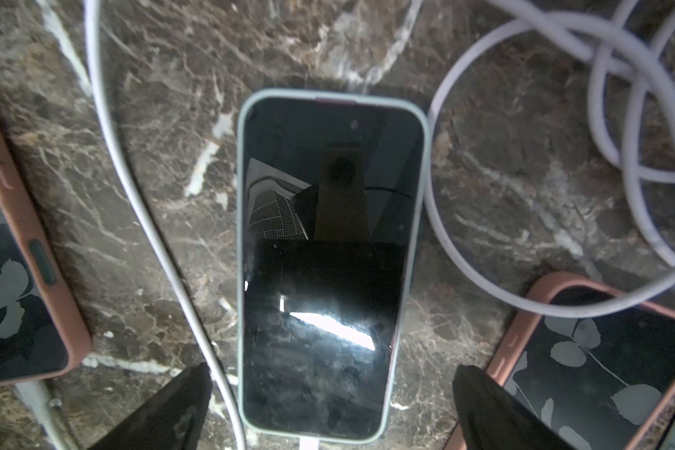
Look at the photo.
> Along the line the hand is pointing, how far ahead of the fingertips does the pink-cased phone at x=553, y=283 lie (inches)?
1.0
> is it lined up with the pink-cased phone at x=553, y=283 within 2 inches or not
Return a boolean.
false
